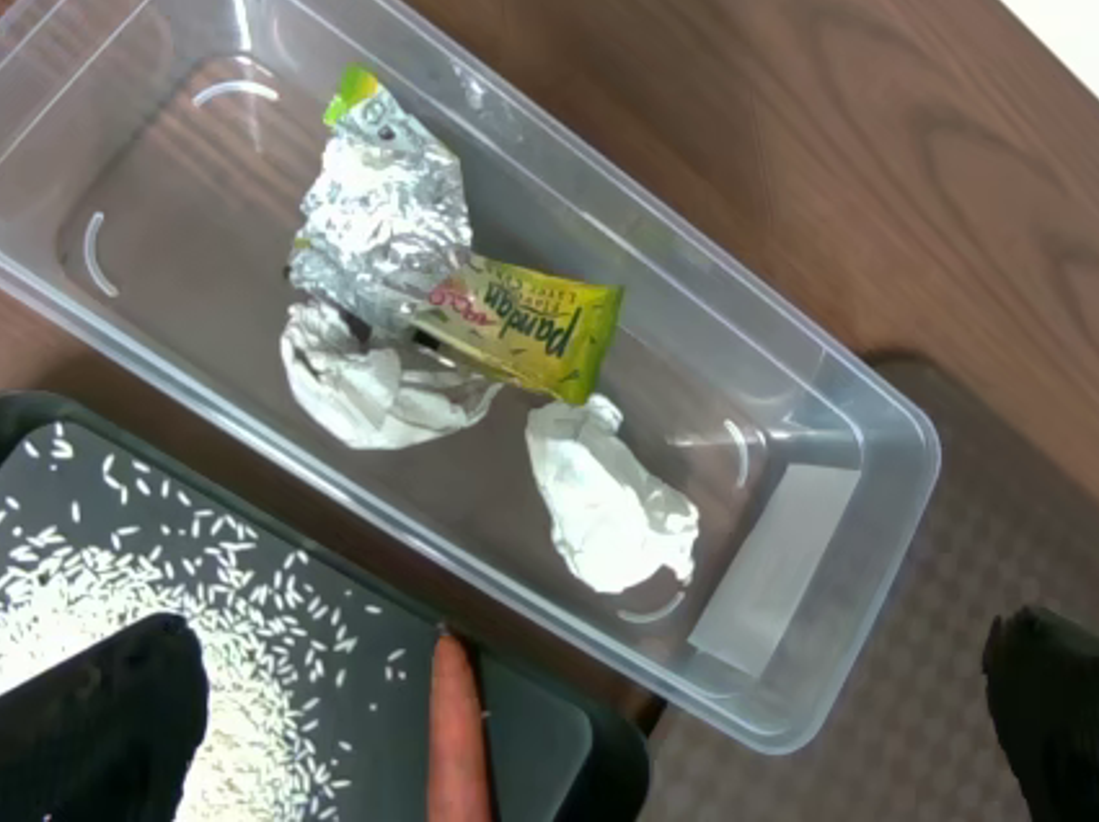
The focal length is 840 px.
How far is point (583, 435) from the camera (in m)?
0.330
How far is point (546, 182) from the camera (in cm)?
29.6
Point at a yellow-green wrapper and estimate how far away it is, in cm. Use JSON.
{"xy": [523, 319], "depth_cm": 32.3}
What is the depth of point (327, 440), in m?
0.329
